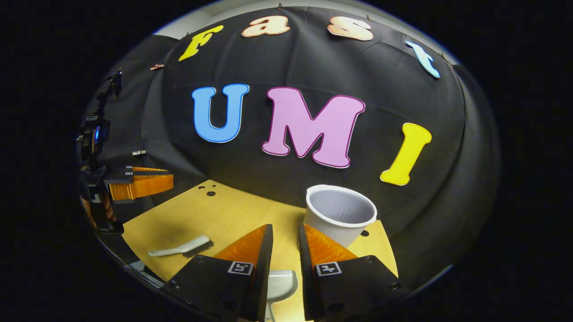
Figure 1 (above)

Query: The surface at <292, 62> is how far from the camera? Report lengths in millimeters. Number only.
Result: 372
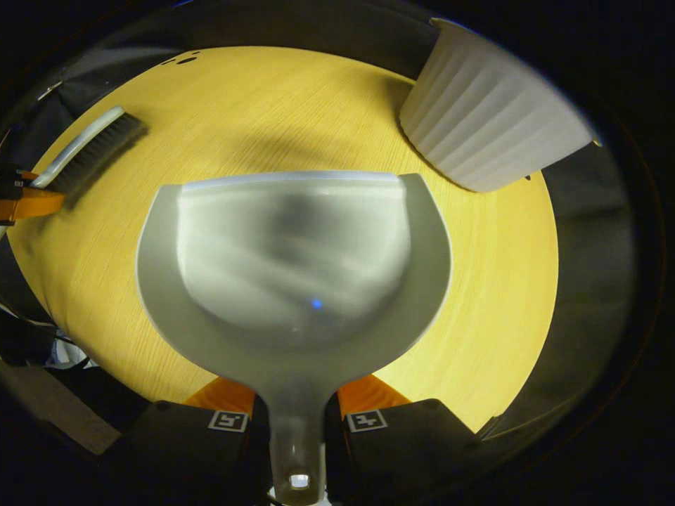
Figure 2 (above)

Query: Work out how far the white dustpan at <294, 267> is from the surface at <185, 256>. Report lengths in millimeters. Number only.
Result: 86
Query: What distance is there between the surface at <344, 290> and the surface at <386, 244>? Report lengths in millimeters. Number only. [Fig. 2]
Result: 51
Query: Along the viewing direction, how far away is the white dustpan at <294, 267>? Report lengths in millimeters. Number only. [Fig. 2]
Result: 158
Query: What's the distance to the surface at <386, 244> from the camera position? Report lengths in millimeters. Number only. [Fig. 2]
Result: 171
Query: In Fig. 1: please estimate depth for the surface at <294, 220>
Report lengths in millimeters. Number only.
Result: 564
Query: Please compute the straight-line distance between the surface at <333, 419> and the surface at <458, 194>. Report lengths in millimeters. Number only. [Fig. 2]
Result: 272
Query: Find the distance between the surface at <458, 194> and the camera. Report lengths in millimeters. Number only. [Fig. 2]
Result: 237
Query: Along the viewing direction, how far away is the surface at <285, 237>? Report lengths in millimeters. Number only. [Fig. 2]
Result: 160
